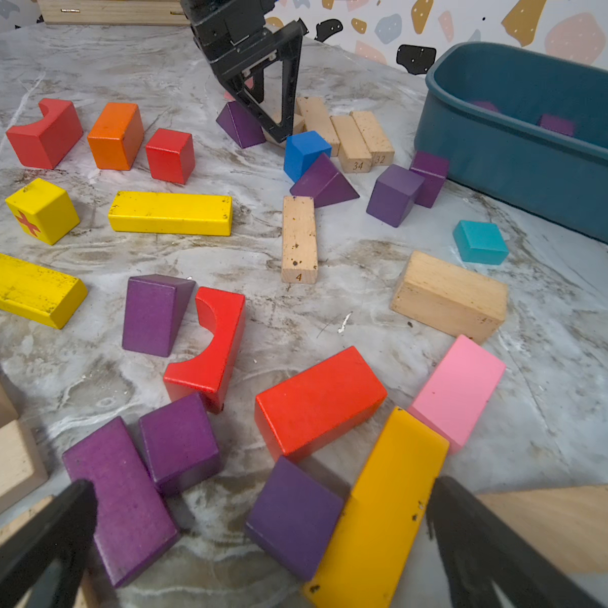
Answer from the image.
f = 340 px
Prompt: Which direction, left or right, should a viewer glance to move from the purple brick at pixel (296, 511) over to the purple block at pixel (138, 533) in this picture?
Response: left

Prompt: Stretching a string straight from the camera to each, which of the purple cube at pixel (398, 186) or the purple brick at pixel (296, 511) needs more string?
Response: the purple cube

Prompt: If a reach ended at the purple cube at pixel (398, 186) instead of the purple block at pixel (138, 533), which way must the arm go to fix it, left or right?
Response: left

Prompt: If the camera pans right, does the purple cube at pixel (398, 186) leave the frame later or earlier than whatever is at the centre right now?
Response: later

